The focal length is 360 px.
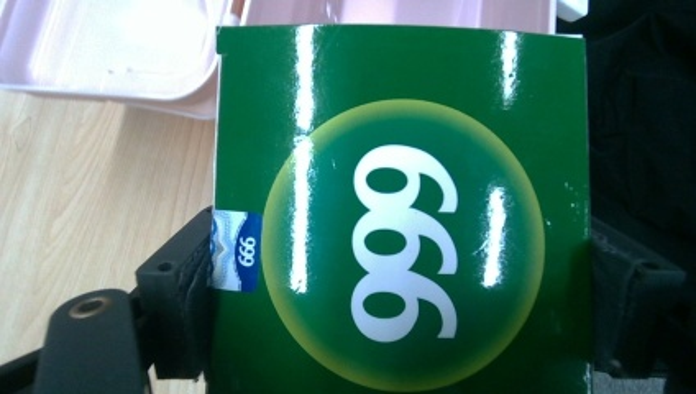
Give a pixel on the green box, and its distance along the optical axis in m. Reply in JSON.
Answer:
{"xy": [402, 222], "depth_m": 0.071}

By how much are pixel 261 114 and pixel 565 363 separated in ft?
0.258

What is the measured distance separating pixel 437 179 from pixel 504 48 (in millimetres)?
30

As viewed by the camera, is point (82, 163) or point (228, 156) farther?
point (82, 163)

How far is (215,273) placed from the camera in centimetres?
7.3

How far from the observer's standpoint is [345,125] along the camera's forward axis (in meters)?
0.072

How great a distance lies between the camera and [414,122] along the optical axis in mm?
72

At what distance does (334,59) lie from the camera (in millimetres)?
73

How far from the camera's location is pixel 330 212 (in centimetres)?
7.1

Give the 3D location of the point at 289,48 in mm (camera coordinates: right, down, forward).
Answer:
(-12, -31, 73)

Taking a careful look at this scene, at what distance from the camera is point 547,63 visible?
7.2cm

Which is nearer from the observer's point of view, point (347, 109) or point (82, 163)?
point (347, 109)

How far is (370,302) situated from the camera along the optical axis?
70 millimetres

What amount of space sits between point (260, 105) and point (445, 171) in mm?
40

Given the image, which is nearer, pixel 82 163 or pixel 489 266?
pixel 489 266

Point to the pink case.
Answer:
(105,50)

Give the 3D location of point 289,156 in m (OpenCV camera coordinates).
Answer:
(-0.012, -0.008, 0.072)

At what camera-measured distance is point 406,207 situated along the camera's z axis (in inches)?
2.80
